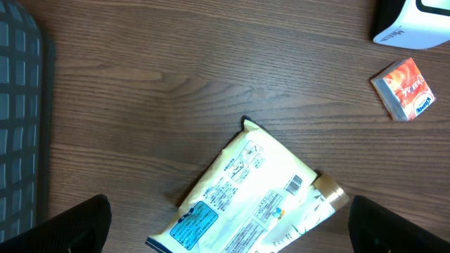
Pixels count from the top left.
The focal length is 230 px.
How far apart are the fingertips and the packet at (255,203)? Reply in plain English.

Roughly 22.7 centimeters.

